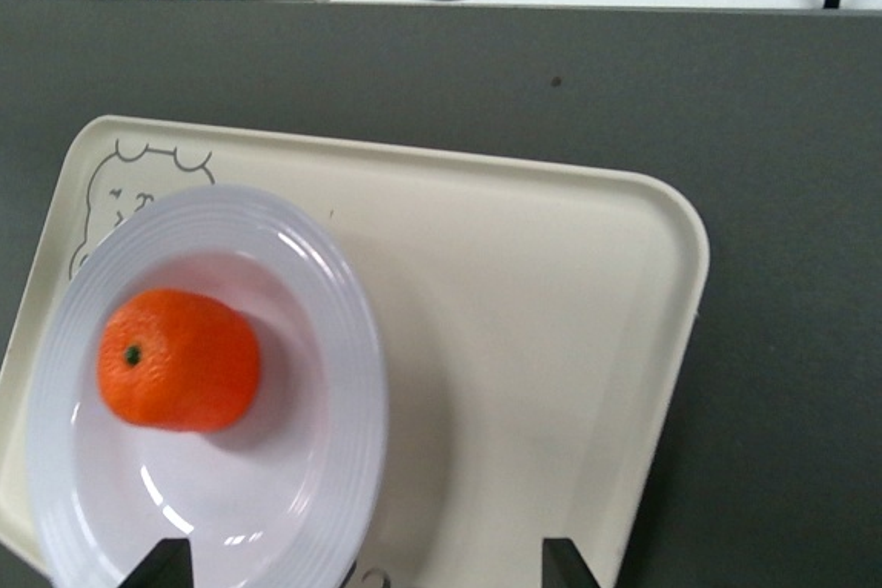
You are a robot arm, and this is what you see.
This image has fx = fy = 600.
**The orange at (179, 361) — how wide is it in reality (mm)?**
74 mm.

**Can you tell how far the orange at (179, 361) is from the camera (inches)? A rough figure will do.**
10 in.

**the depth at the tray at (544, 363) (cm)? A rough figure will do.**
24 cm.

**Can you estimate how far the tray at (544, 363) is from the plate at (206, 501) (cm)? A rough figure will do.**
18 cm.

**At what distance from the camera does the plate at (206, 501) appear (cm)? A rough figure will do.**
30 cm.

